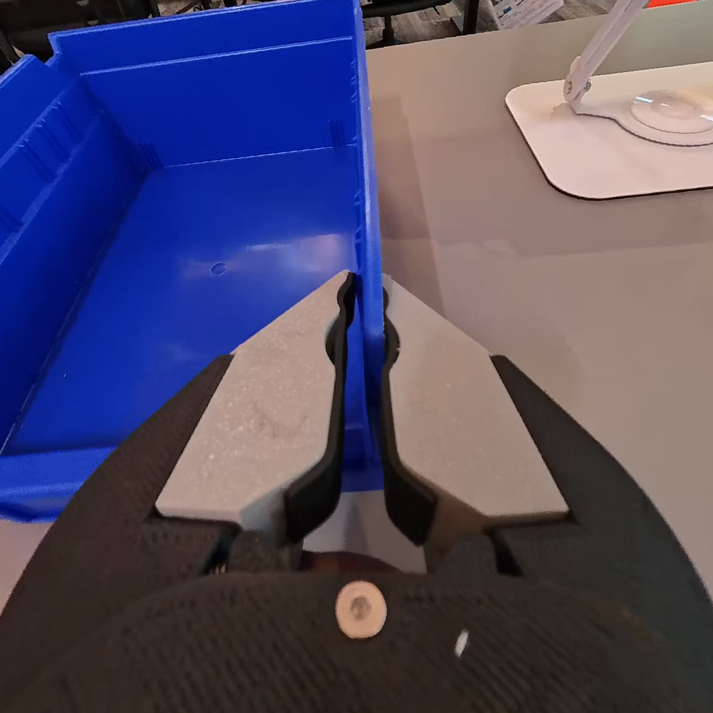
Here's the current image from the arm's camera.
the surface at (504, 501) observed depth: 6.8 centimeters
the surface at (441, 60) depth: 41.0 centimeters
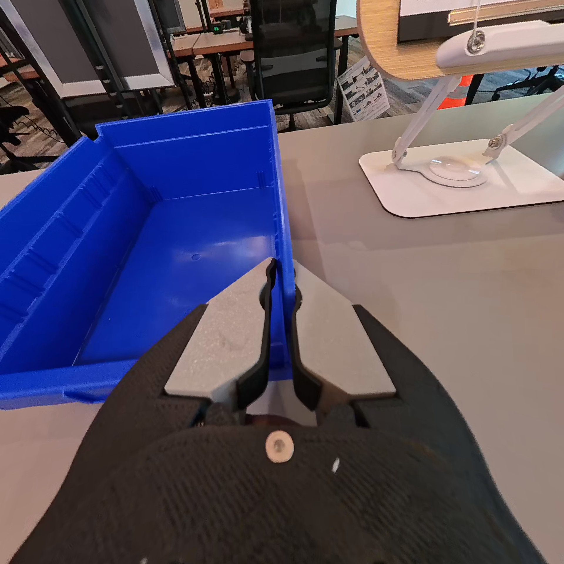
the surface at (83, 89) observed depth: 48.8 centimeters
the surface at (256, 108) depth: 27.5 centimeters
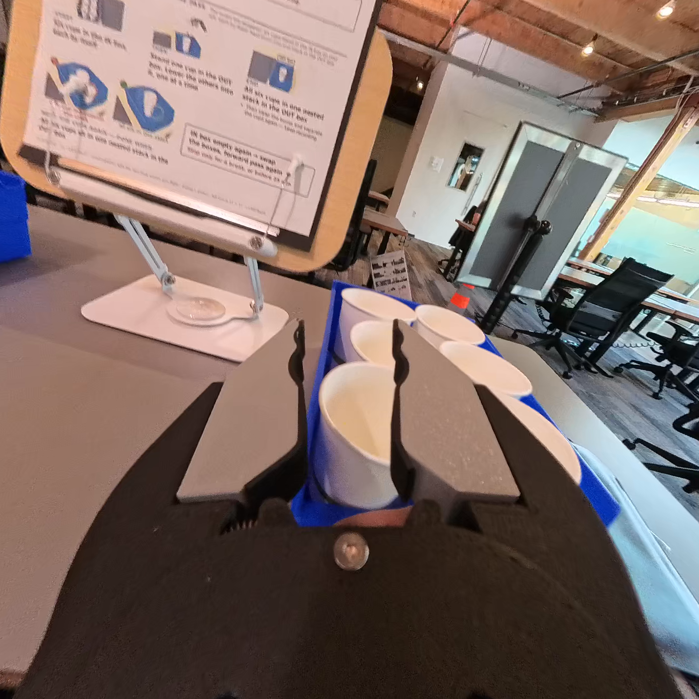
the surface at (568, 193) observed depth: 60.3 centimeters
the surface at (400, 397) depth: 8.8 centimeters
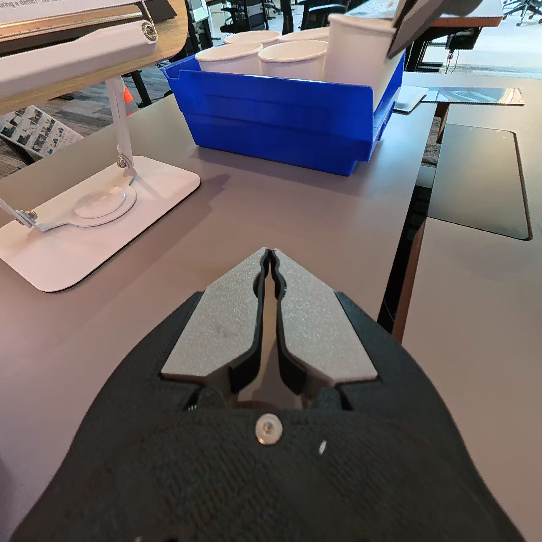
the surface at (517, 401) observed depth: 14.9 centimeters
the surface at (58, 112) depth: 276.8 centimeters
